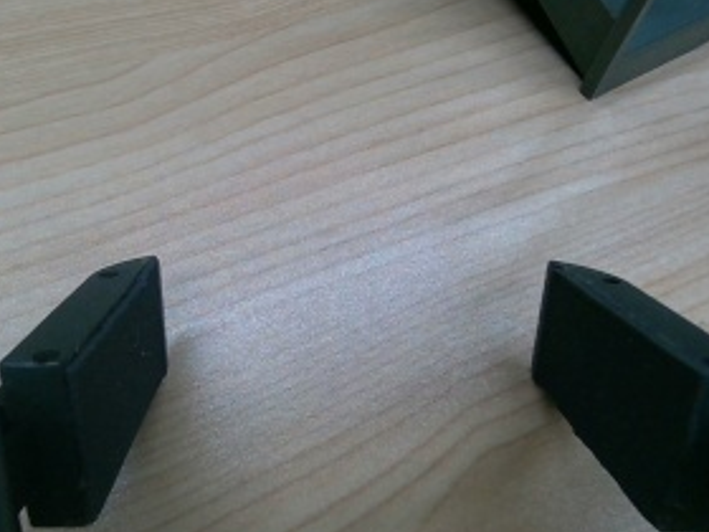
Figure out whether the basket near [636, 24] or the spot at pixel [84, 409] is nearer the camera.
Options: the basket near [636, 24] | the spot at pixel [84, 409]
the spot at pixel [84, 409]
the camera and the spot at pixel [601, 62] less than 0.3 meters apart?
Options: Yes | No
Yes
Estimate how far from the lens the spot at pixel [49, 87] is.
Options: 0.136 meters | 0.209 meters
0.136 meters
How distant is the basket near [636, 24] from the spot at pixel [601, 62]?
0.012 meters
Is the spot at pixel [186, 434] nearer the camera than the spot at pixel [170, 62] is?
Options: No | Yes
Yes
